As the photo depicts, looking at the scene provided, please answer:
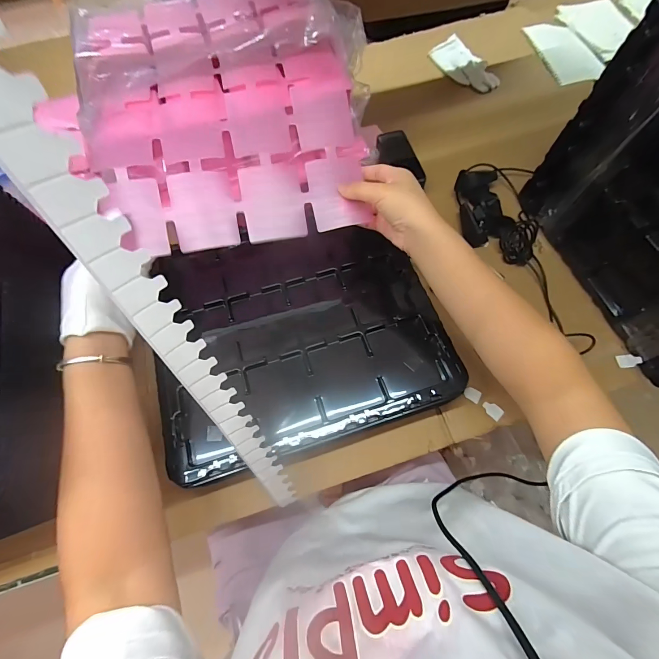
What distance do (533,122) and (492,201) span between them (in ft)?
0.746

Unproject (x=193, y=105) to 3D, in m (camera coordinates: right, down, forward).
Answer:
(-0.169, -0.278, 0.412)

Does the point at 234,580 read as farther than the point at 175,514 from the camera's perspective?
Yes

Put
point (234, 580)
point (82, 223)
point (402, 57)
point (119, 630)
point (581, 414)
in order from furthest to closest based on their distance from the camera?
1. point (402, 57)
2. point (234, 580)
3. point (581, 414)
4. point (119, 630)
5. point (82, 223)

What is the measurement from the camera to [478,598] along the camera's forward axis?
0.231m

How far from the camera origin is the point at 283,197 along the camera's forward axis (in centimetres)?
40.7

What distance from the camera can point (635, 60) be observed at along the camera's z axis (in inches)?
14.80

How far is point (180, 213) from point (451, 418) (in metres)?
0.441

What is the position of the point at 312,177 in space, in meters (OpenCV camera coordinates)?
(-0.021, -0.188, 0.413)

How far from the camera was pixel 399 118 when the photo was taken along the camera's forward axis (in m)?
0.703

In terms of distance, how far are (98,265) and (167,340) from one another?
0.068 m

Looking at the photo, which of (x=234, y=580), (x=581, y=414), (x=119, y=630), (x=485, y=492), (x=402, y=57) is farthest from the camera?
(x=485, y=492)

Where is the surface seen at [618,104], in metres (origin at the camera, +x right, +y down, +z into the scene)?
(0.353, -0.275, 0.405)

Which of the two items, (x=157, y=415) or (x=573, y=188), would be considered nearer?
(x=157, y=415)

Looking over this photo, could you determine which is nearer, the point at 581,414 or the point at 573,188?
the point at 581,414

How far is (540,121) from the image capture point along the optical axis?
642 mm

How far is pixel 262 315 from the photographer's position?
550mm

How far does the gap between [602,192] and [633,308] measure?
16.9 centimetres

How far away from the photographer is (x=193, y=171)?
39.1 centimetres

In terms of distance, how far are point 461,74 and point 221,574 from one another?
1.044 metres

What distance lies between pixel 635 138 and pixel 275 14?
510mm

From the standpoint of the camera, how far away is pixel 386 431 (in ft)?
1.535

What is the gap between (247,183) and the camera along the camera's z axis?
15.79 inches
